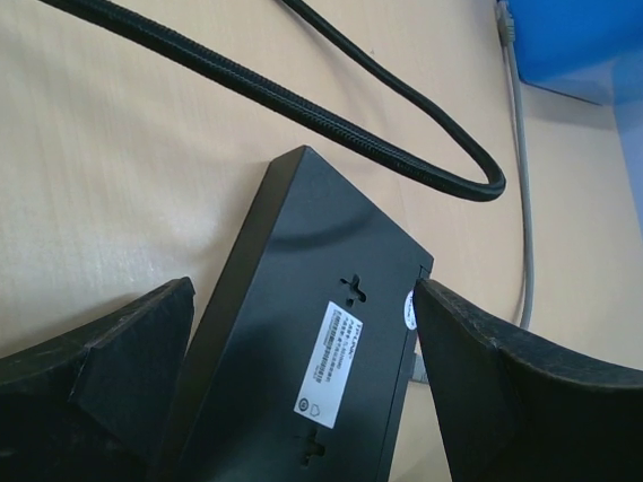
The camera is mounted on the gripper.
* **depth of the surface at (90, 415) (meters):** 0.083
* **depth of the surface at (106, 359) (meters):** 0.089
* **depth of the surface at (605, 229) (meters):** 0.537
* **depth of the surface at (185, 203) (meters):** 0.170
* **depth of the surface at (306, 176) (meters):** 0.182
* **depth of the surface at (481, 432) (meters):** 0.088
